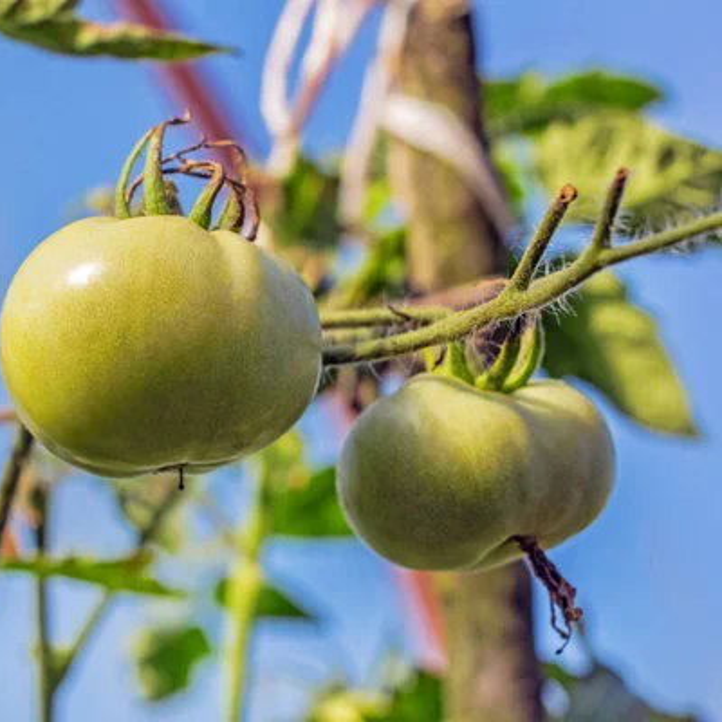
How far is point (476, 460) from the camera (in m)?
0.819
